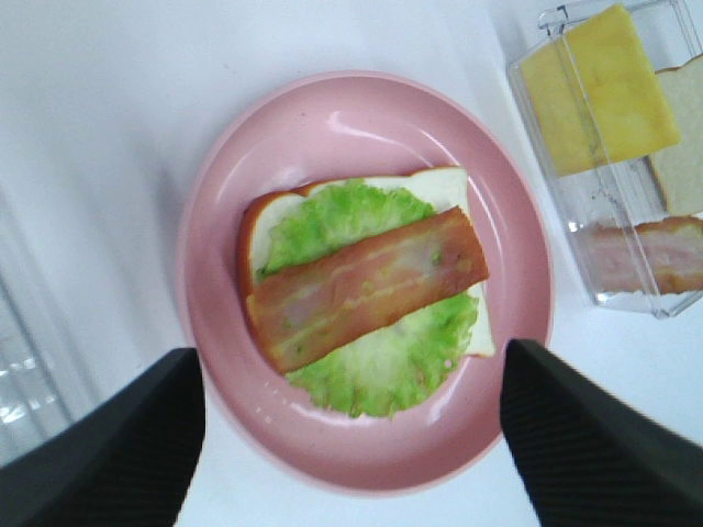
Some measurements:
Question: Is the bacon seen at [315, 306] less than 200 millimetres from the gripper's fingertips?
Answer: yes

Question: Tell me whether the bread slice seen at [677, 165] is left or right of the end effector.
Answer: right

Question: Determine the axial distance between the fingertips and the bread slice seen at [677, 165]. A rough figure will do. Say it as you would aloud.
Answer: two hundred eighty-one millimetres

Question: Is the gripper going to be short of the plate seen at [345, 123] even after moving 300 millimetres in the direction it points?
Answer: no

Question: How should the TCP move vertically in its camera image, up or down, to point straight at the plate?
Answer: up

